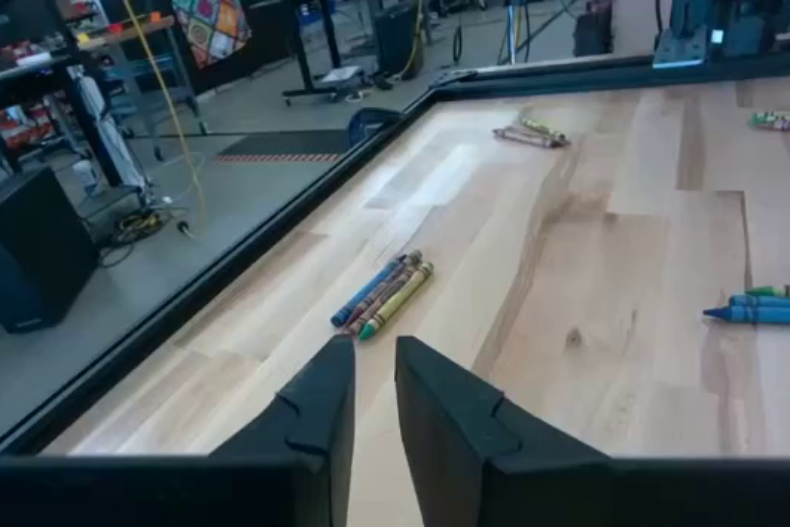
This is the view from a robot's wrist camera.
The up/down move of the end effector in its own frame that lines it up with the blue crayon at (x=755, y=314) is 54 mm down.
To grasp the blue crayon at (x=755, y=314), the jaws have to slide right.
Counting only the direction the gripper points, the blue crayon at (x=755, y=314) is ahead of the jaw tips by 140 mm.
